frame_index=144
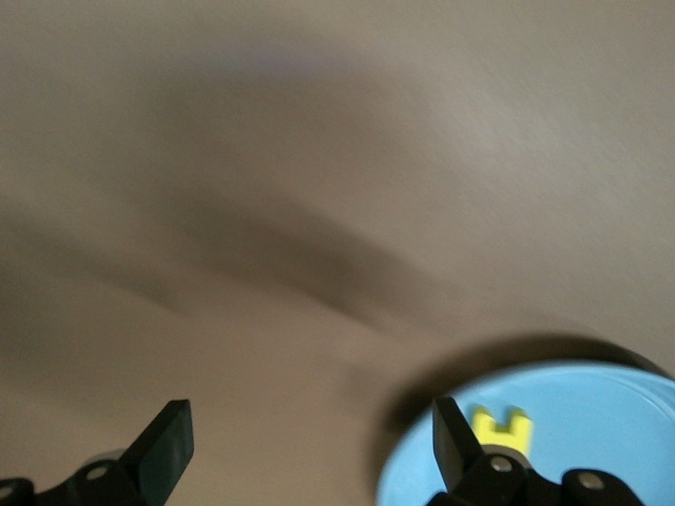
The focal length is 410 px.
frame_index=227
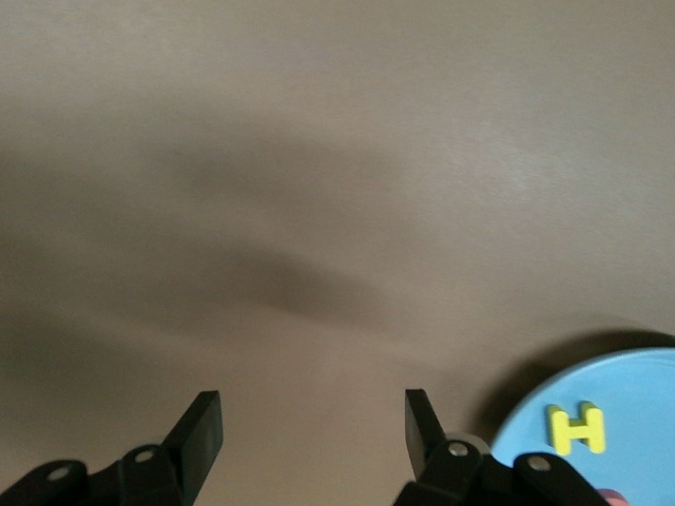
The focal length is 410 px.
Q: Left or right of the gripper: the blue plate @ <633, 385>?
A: right
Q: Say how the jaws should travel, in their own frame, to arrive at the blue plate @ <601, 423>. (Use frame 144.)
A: right: 157 mm / down: 41 mm / forward: 55 mm
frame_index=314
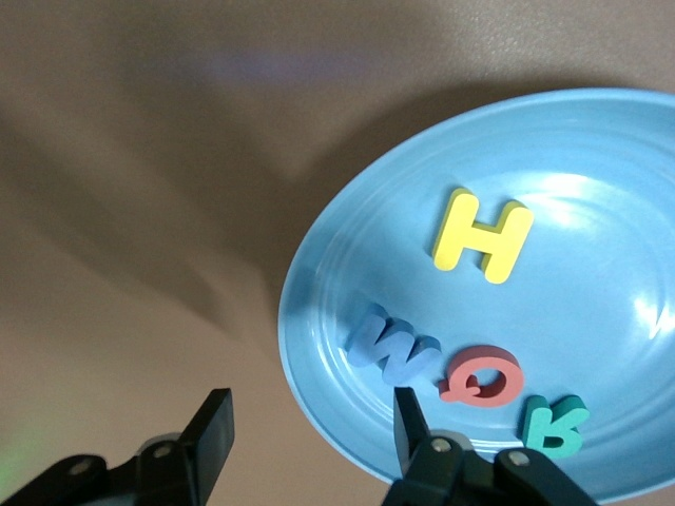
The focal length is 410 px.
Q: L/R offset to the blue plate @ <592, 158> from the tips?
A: right: 96 mm
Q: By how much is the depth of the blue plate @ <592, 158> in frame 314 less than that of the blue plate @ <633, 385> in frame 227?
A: 115 mm
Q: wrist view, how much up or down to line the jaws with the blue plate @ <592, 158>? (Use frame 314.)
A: up: 95 mm
